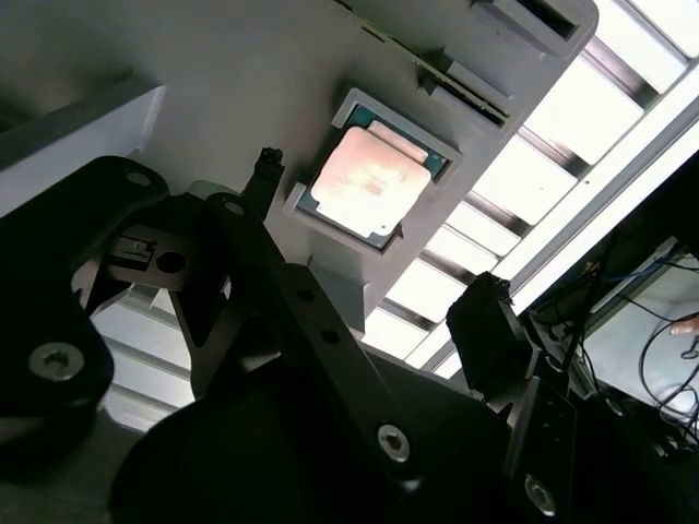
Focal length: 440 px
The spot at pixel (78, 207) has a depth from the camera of 81 mm.
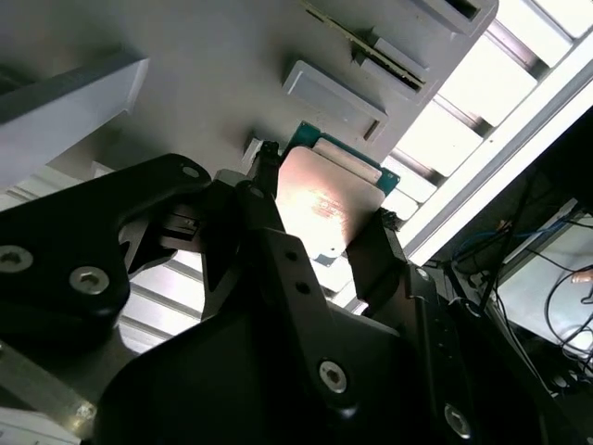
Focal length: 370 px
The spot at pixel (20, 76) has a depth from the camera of 199 mm.
